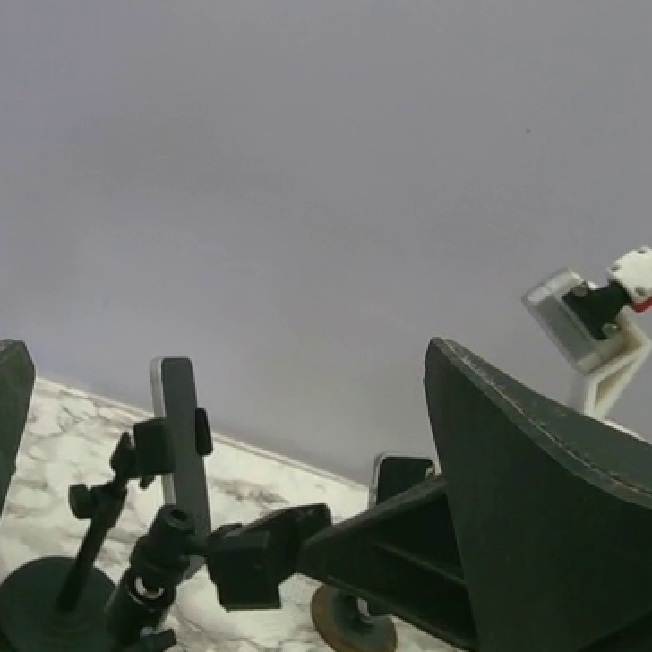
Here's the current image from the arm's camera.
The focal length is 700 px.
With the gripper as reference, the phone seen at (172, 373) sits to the left.
